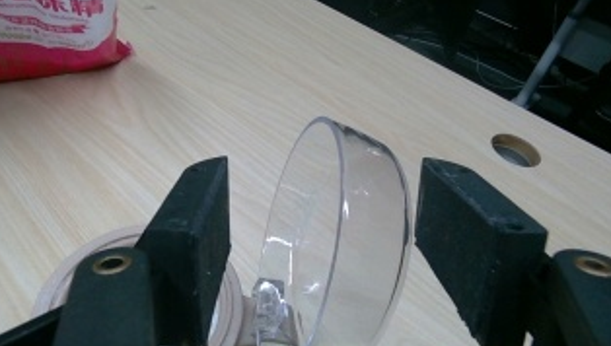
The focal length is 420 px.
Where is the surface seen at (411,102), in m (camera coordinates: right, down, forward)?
(0.116, -0.078, 0.467)

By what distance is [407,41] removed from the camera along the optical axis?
1.860 metres

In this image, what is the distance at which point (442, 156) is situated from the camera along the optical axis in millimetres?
409

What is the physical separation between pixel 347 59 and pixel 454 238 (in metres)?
0.451

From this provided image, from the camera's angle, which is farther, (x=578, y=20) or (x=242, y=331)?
(x=578, y=20)

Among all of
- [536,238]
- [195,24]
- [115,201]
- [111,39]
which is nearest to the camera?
[536,238]

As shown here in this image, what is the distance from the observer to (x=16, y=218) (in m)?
0.283

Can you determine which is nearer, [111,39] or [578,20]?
[111,39]

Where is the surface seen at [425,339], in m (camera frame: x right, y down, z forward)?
(0.076, 0.106, 0.275)

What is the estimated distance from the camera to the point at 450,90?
499 mm

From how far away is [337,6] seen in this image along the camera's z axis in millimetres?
1661

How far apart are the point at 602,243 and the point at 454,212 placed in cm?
35.5

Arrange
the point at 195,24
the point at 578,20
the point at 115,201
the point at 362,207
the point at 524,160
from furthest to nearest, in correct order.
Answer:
the point at 578,20, the point at 195,24, the point at 524,160, the point at 115,201, the point at 362,207

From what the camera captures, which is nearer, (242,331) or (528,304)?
(528,304)

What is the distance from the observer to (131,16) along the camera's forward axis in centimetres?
50.0

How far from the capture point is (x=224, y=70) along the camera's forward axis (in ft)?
1.478

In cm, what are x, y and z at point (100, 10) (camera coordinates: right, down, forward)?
(-17.7, -14.0, 35.1)

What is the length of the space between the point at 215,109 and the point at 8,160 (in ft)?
0.572

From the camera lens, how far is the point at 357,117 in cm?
42.9

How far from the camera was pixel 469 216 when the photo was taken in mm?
80

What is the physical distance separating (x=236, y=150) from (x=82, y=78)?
0.178 m

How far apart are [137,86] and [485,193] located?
39.0 cm

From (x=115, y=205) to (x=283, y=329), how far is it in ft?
0.666
